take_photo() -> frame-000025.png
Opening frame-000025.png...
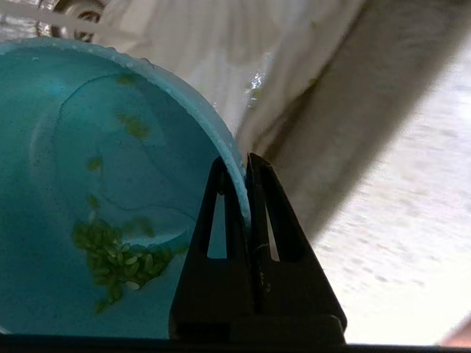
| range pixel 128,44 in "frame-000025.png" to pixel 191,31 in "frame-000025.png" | 72mm. |
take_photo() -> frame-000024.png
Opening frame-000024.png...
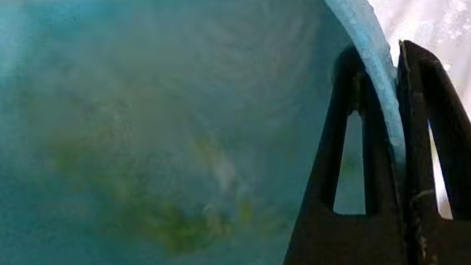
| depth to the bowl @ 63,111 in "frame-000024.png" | 173mm. |
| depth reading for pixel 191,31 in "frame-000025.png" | 340mm. |
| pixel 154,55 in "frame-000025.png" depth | 348mm. |
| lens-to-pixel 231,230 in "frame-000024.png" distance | 168mm. |
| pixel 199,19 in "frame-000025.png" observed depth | 336mm. |
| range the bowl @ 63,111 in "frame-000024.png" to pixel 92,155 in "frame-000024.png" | 16mm. |
